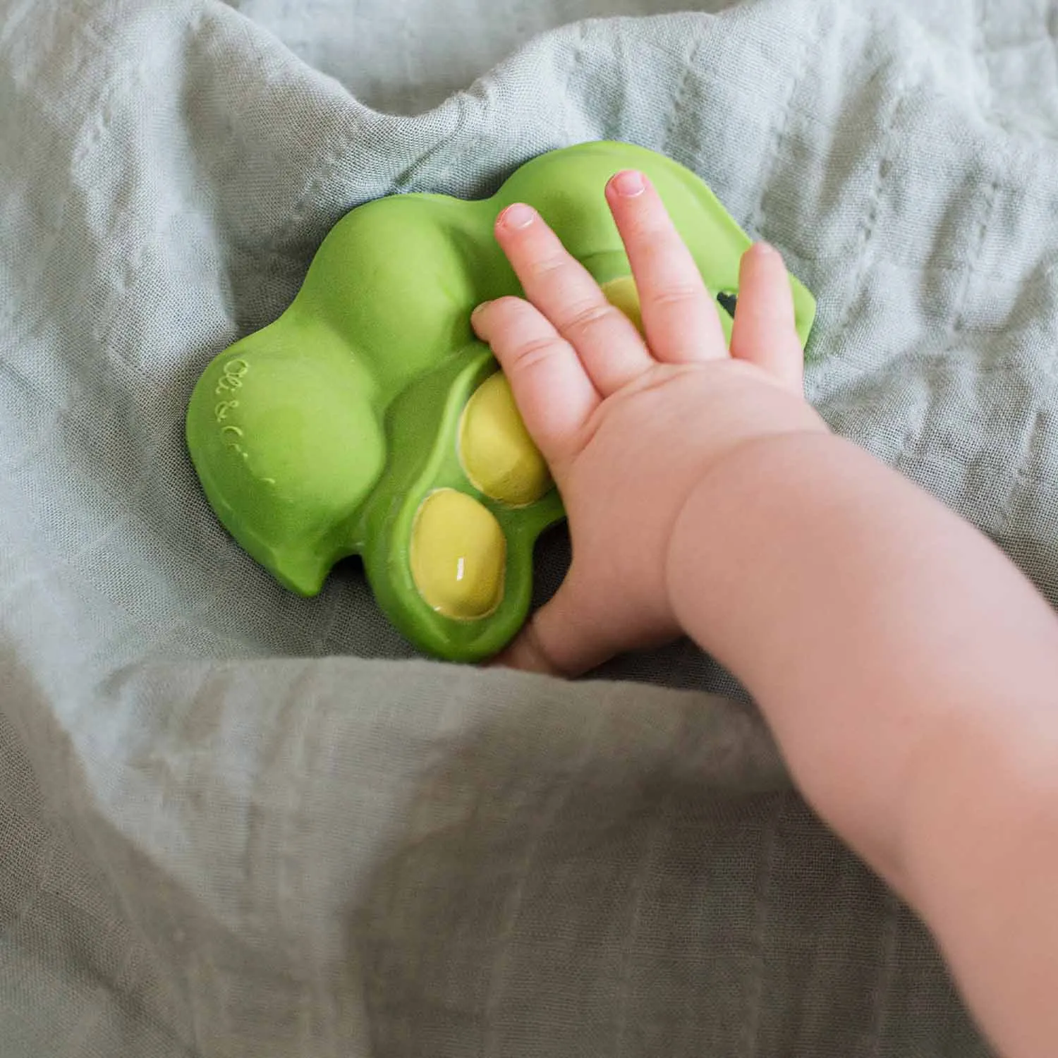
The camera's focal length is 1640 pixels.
* **depth to the green edamame teether toy at pixel (420, 397) (inches):** 11.4
